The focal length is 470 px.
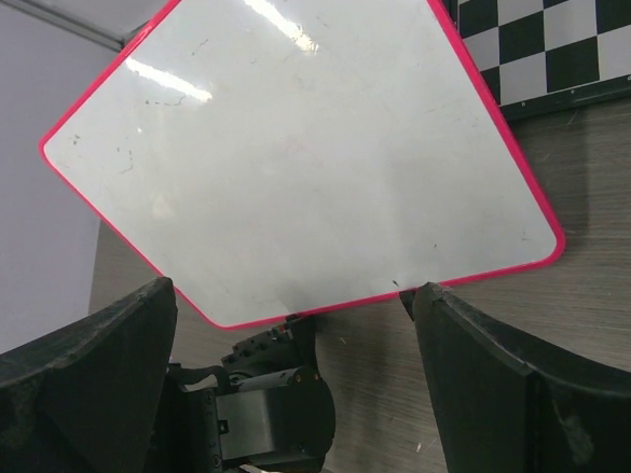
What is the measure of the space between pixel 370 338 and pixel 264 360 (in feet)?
0.38

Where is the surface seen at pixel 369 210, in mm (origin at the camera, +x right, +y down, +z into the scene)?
(44, -21, 381)

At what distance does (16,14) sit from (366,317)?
0.91m

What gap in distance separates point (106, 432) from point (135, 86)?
35.3 cm

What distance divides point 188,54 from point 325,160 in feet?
0.43

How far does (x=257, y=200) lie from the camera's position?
0.42 metres

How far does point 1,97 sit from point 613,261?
39.84 inches

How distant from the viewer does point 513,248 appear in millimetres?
354

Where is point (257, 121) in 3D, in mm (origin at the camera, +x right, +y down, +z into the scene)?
(-46, -91, 365)

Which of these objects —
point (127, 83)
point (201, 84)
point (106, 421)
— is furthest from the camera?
point (127, 83)

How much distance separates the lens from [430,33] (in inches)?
11.11

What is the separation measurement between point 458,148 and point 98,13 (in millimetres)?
894

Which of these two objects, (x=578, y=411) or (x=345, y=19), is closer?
(x=578, y=411)

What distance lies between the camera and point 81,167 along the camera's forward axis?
48.1 cm

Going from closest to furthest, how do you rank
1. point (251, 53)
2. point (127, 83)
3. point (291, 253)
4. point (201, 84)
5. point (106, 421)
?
point (106, 421) → point (251, 53) → point (201, 84) → point (127, 83) → point (291, 253)

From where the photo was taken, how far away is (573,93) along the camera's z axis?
0.35m

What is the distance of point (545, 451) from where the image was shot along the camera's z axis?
0.236ft

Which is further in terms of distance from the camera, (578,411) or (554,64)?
(554,64)

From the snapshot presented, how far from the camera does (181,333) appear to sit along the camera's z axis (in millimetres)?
692

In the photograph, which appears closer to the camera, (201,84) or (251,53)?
(251,53)

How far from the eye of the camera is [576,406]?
0.209ft

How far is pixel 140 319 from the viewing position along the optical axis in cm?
11.6

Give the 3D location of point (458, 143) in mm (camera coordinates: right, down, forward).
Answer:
(97, -63, 319)
